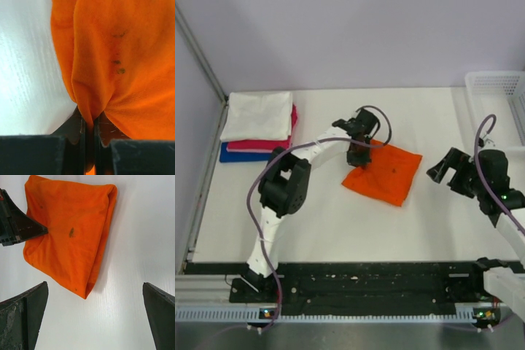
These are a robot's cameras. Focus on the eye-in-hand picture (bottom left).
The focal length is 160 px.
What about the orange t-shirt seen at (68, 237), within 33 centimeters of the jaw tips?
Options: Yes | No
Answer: Yes
